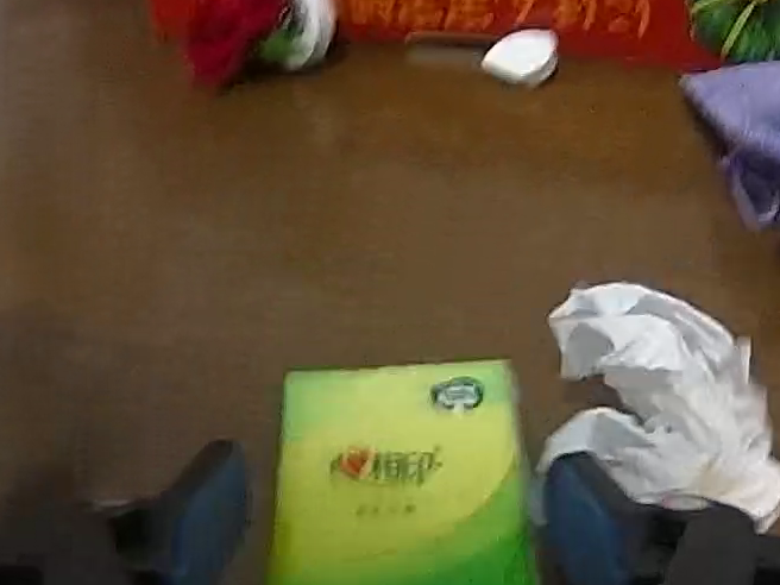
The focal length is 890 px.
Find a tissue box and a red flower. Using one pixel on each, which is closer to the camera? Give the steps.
Tissue box: pixel (400, 524), depth: about 13.2 cm
Red flower: pixel (249, 4), depth: about 35.5 cm
Comparison: 13.2 < 35.5
Answer: tissue box
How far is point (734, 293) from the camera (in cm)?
24.1
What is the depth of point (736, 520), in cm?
9.0
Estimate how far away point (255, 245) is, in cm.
27.2
